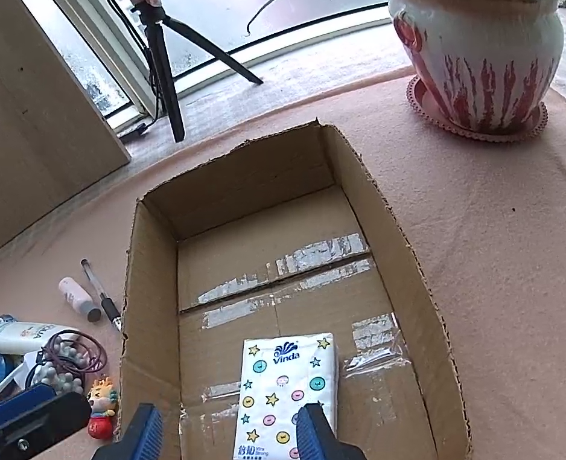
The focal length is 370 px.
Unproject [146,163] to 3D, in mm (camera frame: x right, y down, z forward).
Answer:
(-175, -94, 466)

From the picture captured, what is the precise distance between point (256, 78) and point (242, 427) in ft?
1.525

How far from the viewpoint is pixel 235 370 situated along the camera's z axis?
0.765ft

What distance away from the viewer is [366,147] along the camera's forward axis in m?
0.346

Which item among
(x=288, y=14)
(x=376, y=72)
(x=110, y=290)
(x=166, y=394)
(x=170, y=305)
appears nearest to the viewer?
(x=166, y=394)

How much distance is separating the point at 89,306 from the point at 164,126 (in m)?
0.315

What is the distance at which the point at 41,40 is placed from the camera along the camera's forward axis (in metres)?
0.360

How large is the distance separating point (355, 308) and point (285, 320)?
4.9cm

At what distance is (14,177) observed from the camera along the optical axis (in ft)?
1.472

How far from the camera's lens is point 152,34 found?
0.407 meters

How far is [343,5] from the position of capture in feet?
1.811

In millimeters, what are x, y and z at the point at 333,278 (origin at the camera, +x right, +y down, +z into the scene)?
(36, 33, 259)

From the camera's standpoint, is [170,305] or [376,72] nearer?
[170,305]

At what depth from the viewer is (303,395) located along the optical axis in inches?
6.97

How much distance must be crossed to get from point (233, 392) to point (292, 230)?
134 millimetres

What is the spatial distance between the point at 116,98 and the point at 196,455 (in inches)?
22.57

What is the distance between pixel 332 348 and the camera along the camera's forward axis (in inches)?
7.59

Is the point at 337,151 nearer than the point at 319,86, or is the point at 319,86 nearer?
the point at 337,151

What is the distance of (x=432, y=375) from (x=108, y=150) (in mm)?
473

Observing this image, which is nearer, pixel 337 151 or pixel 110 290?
pixel 337 151

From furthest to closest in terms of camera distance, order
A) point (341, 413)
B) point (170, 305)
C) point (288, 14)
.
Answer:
point (288, 14)
point (170, 305)
point (341, 413)

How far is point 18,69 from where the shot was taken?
37.0cm

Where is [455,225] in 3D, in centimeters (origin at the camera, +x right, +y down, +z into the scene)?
(13.0, -0.9, 26.2)
